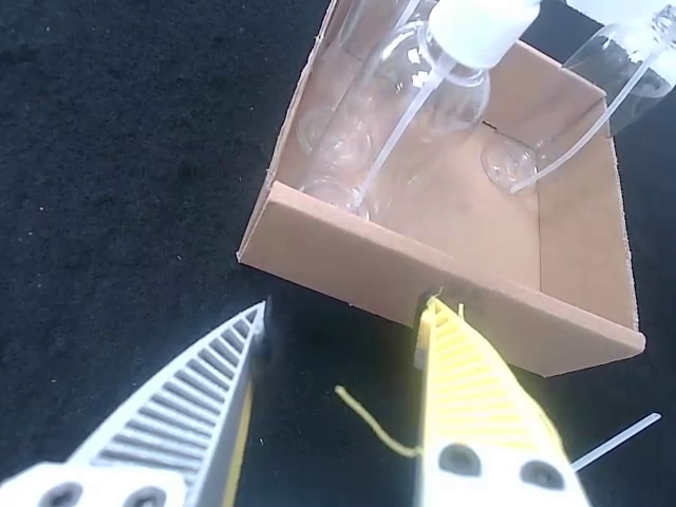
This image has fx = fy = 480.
Need depth of pixel [205, 394] from the camera.
Approximately 9.3 centimeters.

Need depth of pixel [398, 354] from the camera.
Approximately 20.2 centimeters.

Need depth of pixel [136, 326] from the camera.
Approximately 16.9 centimeters.

Need depth of pixel [30, 398] from the camera.
Approximately 14.8 centimeters.

Need depth of pixel [467, 118] from the camera.
Approximately 14.9 centimeters.

